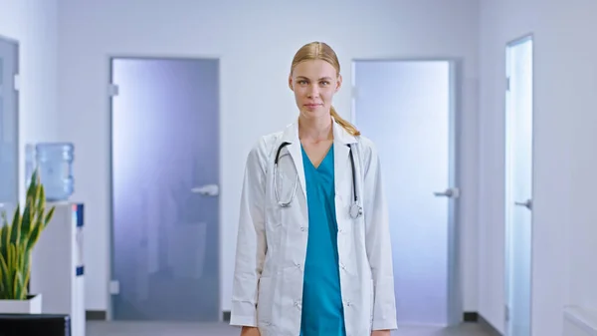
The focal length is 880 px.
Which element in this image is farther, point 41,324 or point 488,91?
point 488,91

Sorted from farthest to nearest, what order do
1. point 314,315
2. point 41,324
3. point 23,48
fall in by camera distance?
1. point 23,48
2. point 41,324
3. point 314,315

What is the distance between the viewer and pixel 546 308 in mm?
4559

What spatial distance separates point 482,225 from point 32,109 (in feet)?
10.1

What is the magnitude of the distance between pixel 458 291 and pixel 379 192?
4172mm

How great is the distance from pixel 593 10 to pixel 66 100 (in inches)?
146

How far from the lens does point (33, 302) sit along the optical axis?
172 inches

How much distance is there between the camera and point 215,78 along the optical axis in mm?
6223

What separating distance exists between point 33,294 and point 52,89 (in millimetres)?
1899

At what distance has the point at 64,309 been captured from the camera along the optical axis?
5.09 m

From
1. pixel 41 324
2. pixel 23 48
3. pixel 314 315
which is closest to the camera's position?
pixel 314 315

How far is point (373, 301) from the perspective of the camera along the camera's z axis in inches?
87.0

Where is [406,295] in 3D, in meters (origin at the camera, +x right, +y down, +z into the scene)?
(0.76, 0.89, 6.20)

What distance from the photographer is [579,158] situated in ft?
13.5

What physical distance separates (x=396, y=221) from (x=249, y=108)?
1.31 meters

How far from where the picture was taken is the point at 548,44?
4.54m

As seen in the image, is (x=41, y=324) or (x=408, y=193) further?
(x=408, y=193)

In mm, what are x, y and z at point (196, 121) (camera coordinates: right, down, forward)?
(-718, -329, 6219)

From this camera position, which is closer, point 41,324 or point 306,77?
point 306,77

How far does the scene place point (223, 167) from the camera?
20.4 feet

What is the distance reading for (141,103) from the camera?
20.4 ft

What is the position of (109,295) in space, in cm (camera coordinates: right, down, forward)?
(-134, 90, 626)

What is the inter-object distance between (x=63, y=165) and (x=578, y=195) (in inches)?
135
